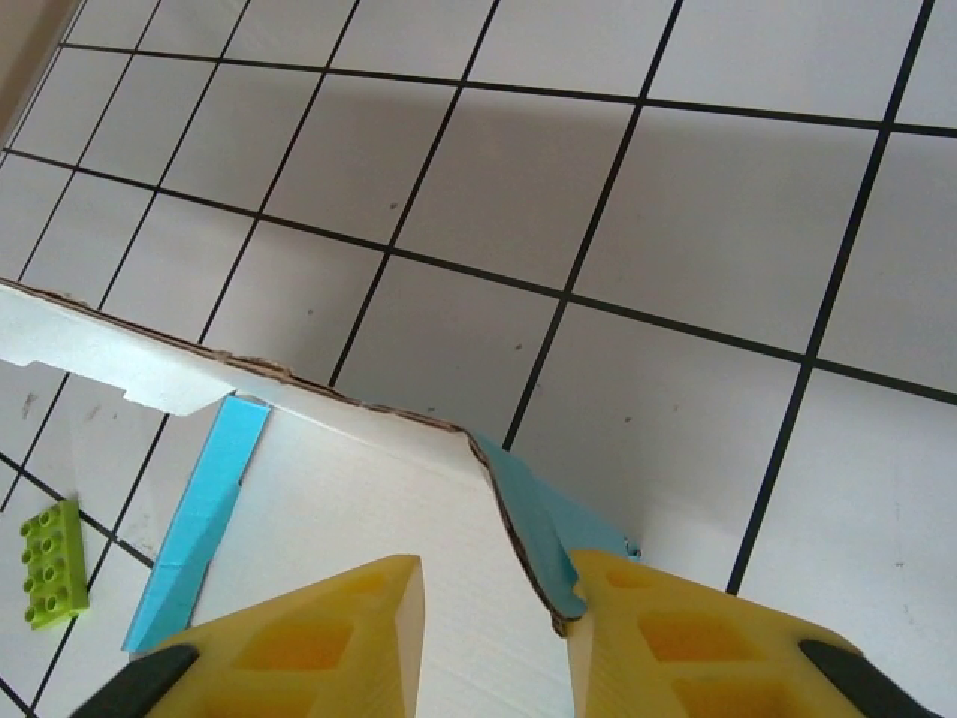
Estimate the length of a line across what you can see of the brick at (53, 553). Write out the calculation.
Actual size ~ 6.5 cm
Edge pixels: (51, 507), (57, 625)
Apparent size = sqrt((57 - 51)**2 + (625 - 507)**2) = 118 px
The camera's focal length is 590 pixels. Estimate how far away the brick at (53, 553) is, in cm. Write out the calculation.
Depth = focal length * actual size / apparent size = 590 * 6.5 / 118 = 32.5 cm
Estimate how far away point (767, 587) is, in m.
0.206
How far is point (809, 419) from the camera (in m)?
0.214
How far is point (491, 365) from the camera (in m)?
0.268
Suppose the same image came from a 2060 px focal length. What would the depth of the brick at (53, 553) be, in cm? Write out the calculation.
Depth = focal length * actual size / apparent size = 2060 * 6.5 / 118 = 113.5 cm
